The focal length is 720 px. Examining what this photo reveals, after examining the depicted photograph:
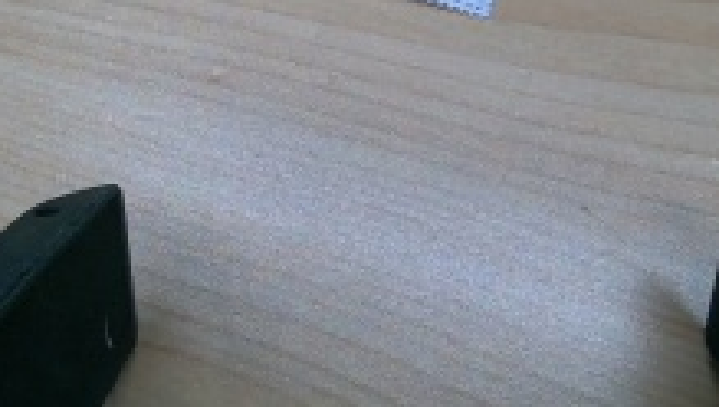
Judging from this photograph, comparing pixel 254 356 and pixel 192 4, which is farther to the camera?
pixel 192 4

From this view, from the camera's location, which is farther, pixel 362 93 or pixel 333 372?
pixel 362 93

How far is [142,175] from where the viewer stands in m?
0.11

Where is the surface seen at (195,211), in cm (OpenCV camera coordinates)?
(-2.6, 0.1, 11.1)

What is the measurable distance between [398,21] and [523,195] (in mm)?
40

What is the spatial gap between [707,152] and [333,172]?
0.201 feet

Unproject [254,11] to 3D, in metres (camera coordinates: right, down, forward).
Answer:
(-0.019, -0.035, 0.129)

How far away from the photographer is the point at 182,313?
0.10 m

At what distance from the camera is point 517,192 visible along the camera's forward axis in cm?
11.3

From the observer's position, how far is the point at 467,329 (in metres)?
0.10

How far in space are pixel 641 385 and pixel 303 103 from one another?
0.07 meters

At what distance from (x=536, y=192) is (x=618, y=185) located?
0.01m

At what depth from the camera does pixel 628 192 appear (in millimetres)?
113

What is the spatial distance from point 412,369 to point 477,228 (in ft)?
0.08

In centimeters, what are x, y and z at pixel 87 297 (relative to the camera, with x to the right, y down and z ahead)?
(-2.9, 1.0, 7.6)

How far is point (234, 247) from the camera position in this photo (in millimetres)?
109

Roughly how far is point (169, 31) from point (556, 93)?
6.9cm

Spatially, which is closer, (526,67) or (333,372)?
(333,372)

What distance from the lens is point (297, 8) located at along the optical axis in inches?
5.10

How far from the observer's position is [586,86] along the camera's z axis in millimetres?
122

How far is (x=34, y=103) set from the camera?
120 mm
